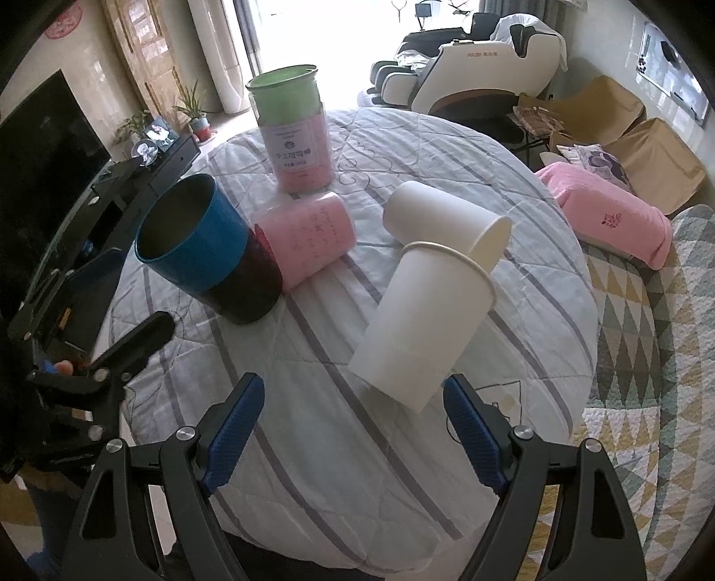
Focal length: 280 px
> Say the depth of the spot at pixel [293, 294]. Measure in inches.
Approx. 8.7 in.
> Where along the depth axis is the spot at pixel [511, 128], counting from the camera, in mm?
Approx. 1379 mm.
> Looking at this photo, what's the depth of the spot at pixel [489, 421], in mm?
Approx. 77 mm.
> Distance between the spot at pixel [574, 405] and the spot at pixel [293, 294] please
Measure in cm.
Approx. 25.6 cm.
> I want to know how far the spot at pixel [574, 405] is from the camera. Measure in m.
Approx. 0.162 m.
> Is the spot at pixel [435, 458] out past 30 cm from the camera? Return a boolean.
False
